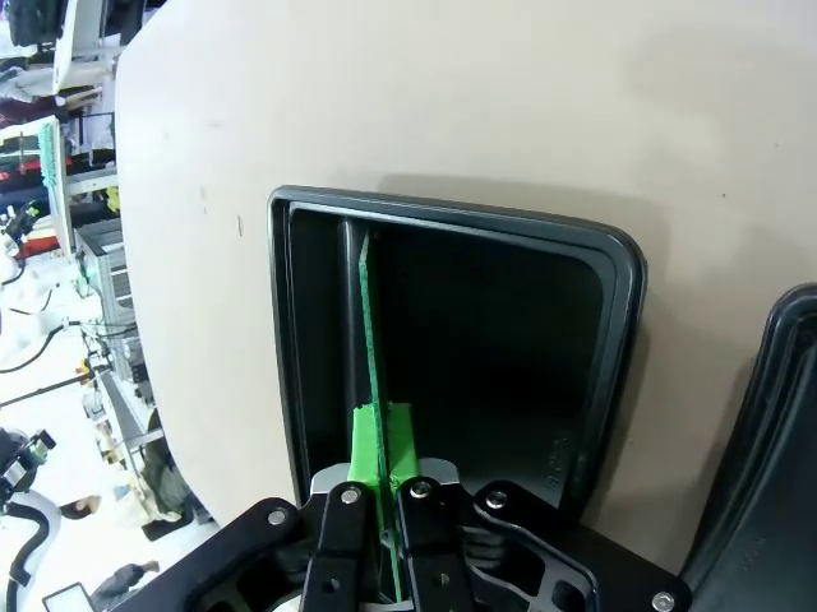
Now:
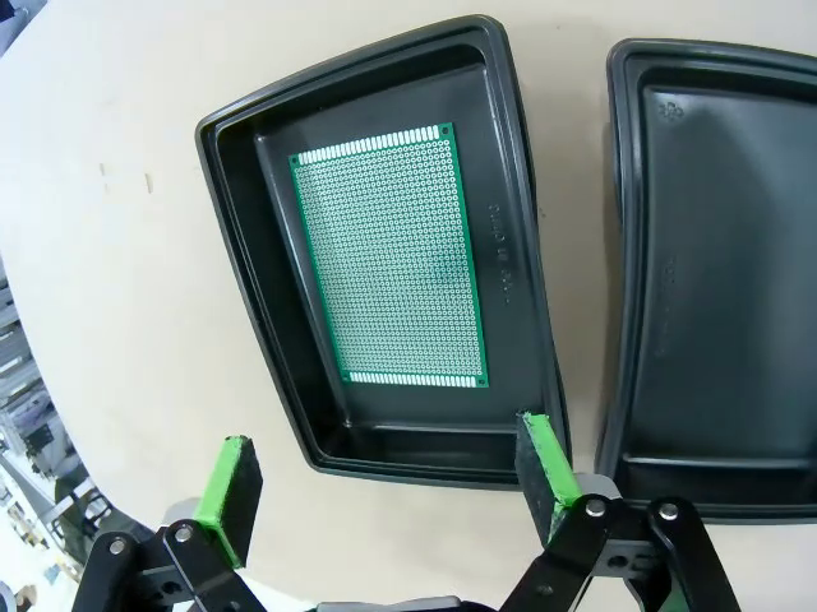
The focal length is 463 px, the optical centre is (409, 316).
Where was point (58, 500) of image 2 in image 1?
[150, 429]
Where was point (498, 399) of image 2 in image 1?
hidden
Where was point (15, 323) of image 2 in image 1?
hidden
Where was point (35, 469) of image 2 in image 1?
[137, 394]
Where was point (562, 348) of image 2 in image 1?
hidden
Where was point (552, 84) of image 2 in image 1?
[692, 281]
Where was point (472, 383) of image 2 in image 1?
hidden
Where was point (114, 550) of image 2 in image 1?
on the gripper
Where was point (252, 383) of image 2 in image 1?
hidden
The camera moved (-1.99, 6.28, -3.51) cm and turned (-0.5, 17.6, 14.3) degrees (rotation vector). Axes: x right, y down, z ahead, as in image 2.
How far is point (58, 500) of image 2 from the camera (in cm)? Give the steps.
In image 1: (150, 429)
Lens distortion: too large to triangulate
Estimated depth ~ 161.8 cm
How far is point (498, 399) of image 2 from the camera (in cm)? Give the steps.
In image 1: hidden, so can't triangulate
Estimated depth ~ 21.2 cm
